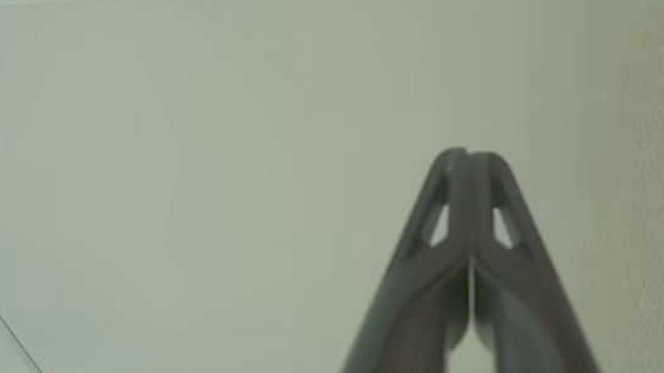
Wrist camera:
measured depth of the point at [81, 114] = 34.7 in
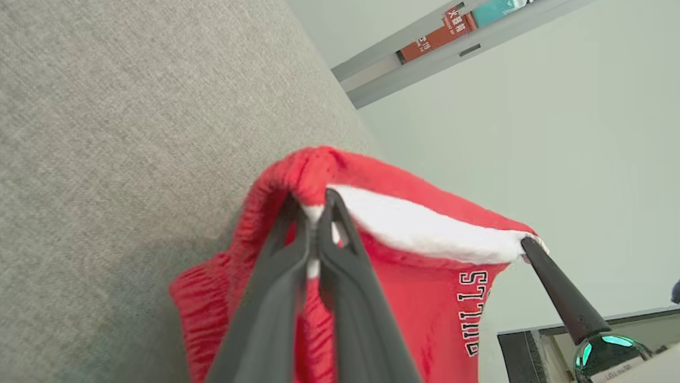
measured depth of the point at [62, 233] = 4.3 in
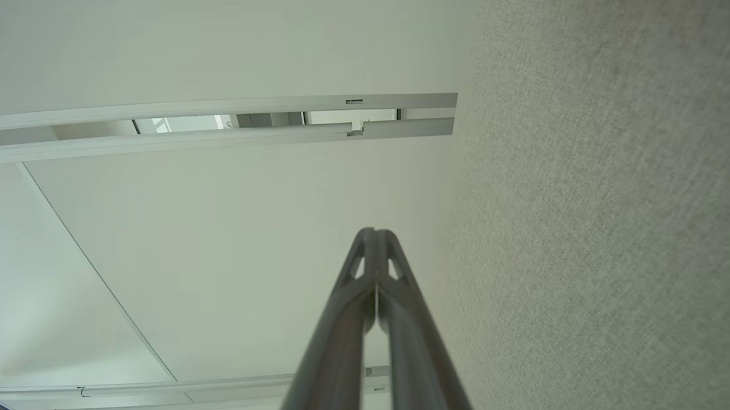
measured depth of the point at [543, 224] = 8.2 in
